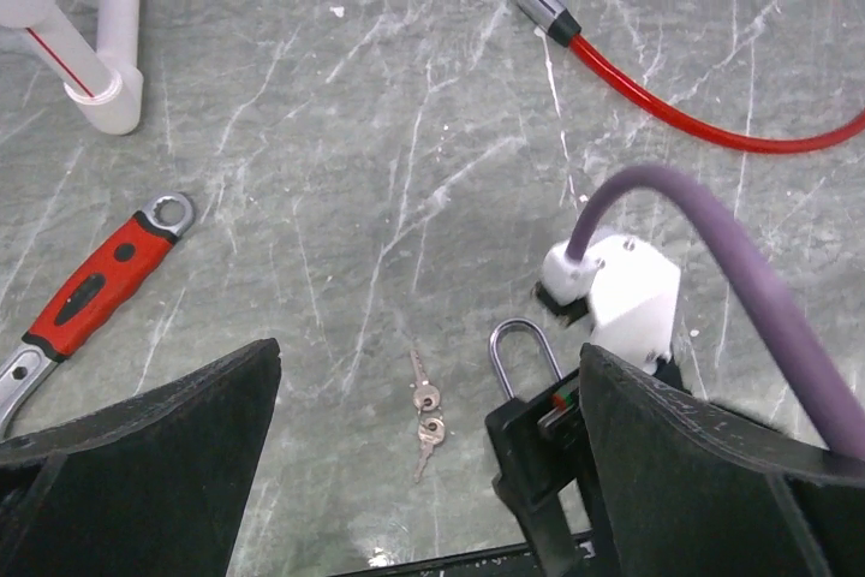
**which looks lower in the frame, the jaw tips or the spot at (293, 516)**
the spot at (293, 516)

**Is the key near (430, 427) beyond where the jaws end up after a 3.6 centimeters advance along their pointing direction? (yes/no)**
yes

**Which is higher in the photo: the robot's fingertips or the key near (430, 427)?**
the robot's fingertips

